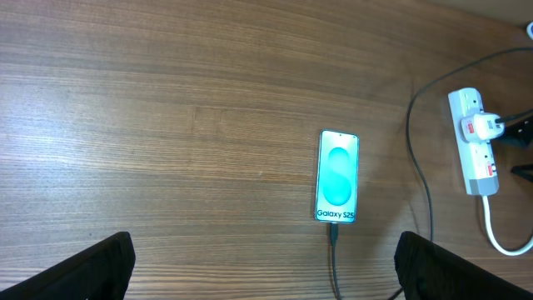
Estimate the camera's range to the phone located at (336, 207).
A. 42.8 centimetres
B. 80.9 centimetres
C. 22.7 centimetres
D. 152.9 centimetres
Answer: A
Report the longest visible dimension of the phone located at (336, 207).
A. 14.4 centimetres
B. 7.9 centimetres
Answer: A
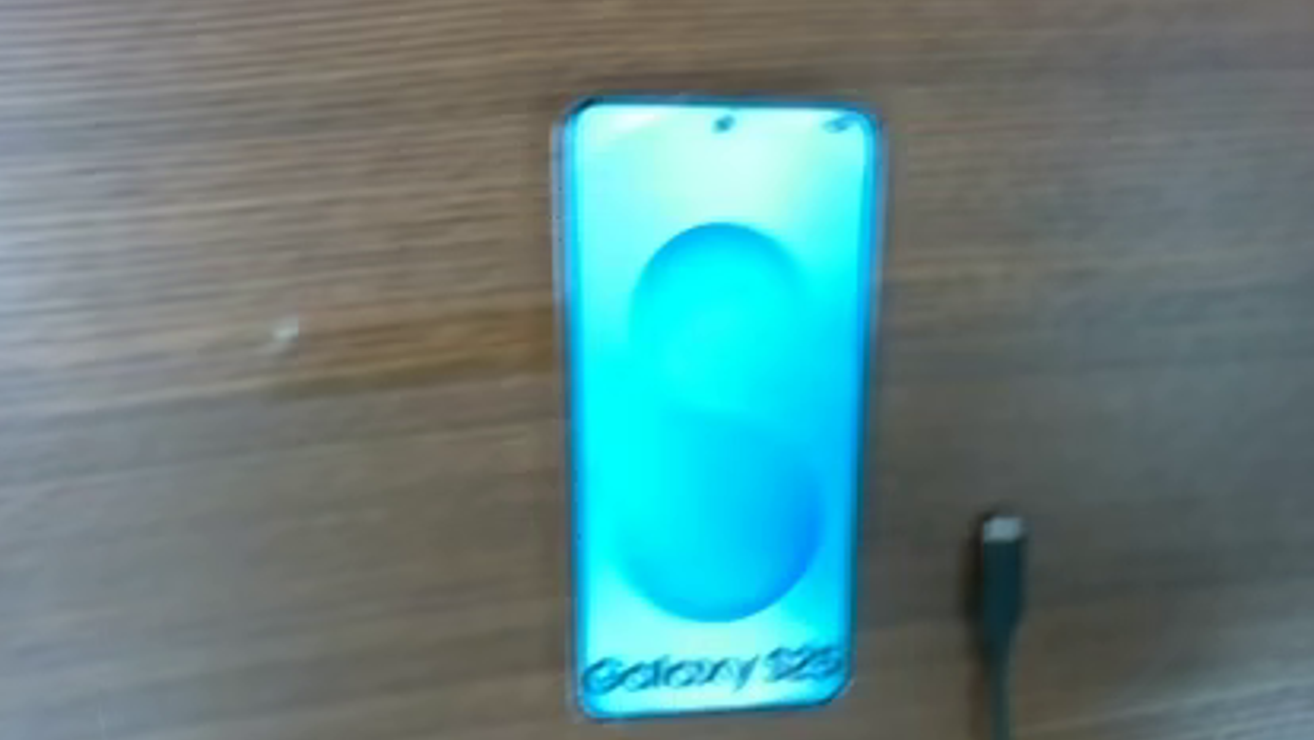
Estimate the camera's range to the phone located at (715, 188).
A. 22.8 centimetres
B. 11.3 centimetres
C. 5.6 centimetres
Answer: A
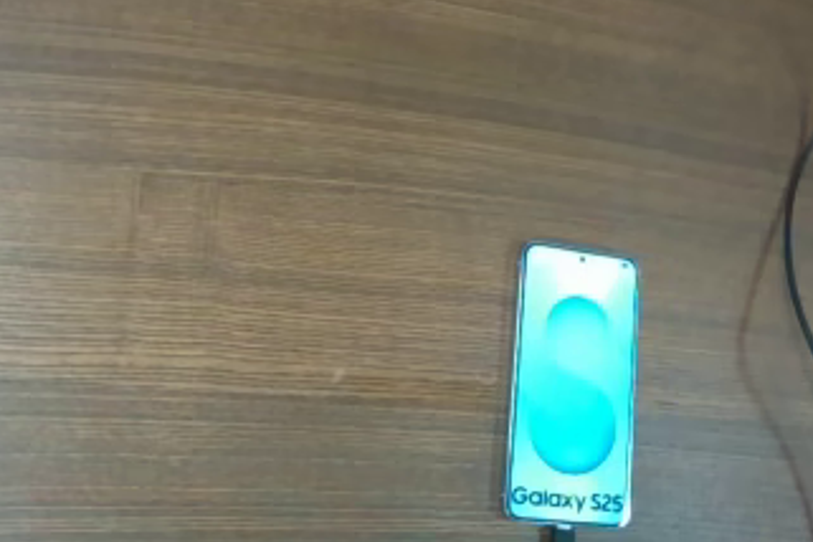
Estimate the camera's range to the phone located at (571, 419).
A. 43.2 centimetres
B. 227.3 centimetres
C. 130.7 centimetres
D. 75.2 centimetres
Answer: A
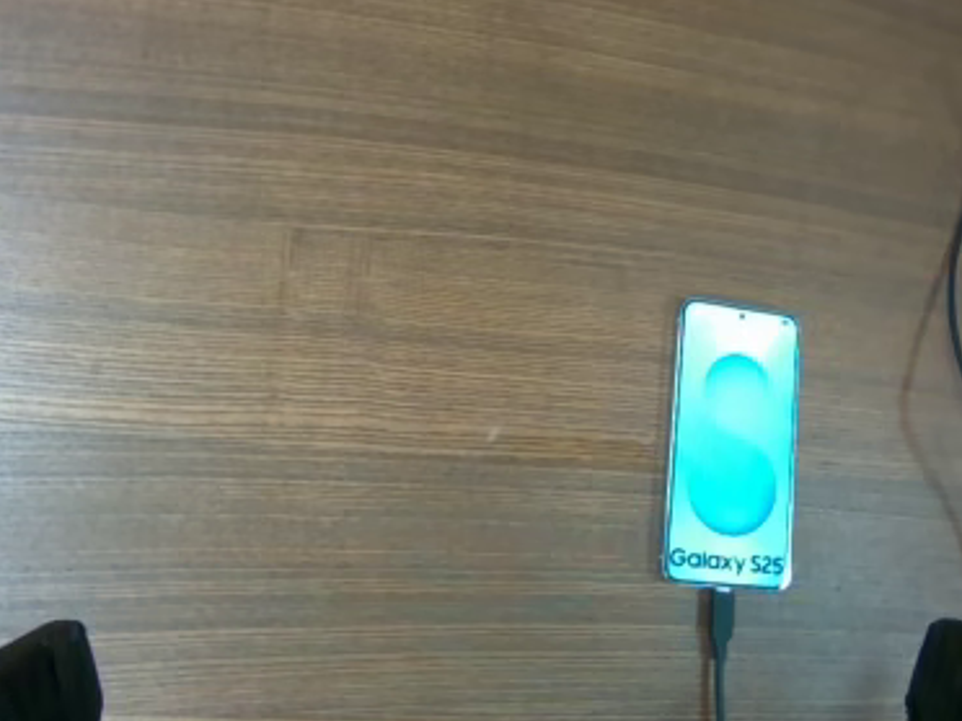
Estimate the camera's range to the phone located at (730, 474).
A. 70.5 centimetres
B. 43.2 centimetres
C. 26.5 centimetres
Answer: B
